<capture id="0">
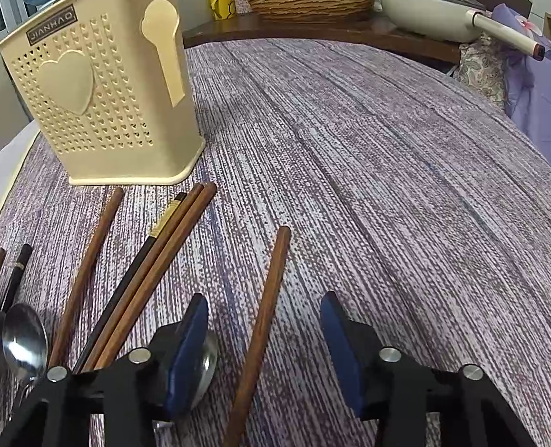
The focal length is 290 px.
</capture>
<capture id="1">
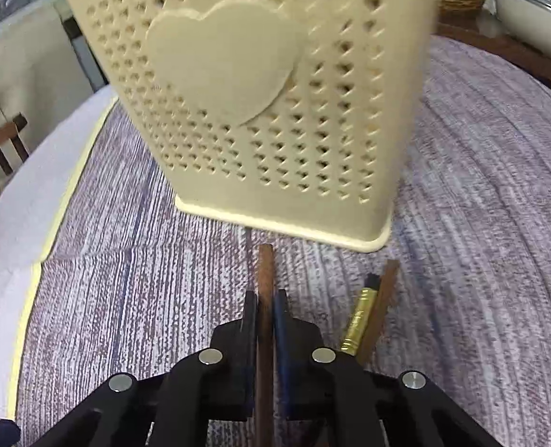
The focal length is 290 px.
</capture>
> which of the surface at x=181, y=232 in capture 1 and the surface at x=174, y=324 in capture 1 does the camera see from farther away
the surface at x=181, y=232 in capture 1
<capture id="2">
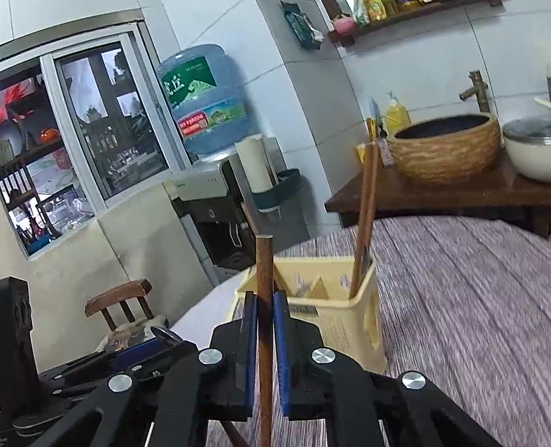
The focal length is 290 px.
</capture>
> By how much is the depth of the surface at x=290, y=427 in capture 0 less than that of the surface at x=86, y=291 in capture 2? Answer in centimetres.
75.2 cm
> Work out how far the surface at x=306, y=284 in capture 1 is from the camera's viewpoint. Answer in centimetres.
13.9 cm
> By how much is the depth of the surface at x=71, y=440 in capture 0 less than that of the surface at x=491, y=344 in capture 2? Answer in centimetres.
22.1 cm
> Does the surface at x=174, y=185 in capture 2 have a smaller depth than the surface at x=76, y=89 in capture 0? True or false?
false
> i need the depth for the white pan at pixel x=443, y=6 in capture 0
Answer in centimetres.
41.3 cm
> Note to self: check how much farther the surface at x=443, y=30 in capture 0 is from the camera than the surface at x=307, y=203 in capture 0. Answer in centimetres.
28.3 cm
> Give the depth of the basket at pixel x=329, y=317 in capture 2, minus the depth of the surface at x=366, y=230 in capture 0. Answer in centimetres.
8.2 cm
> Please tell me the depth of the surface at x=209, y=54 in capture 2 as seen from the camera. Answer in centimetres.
85.0 cm
